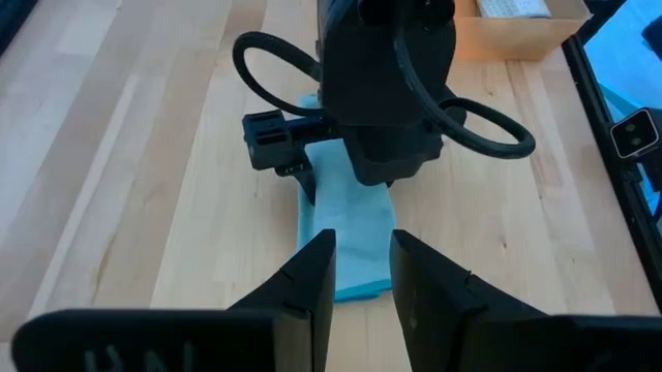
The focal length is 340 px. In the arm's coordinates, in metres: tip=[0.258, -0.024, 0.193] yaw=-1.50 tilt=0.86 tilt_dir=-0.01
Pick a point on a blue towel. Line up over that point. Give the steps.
Blue towel: pixel (347, 243)
Going straight down, the gripper lands at: (326, 325)
Error right in the picture ≈ 0.016 m
Error up in the picture ≈ 0.065 m
Picture right, in the arm's axes = (cos(yaw), sin(yaw)) = (cos(-1.50), sin(-1.50)) = (0.071, -0.997)
Picture up, in the arm's axes = (-sin(yaw), cos(yaw)) = (0.997, 0.071)
Move = error right × picture right + error up × picture up = 0.016 × (0.071, -0.997) + 0.065 × (0.997, 0.071) = (0.066, -0.011) m
New position = tip + move = (0.258, -0.024) + (0.066, -0.011) = (0.324, -0.035) m
Length of the move = √(0.066² + (-0.011)²) = 0.067 m
Lined up to begin with (within 0.02 m)? 0.067 ≥ 0.02, so no
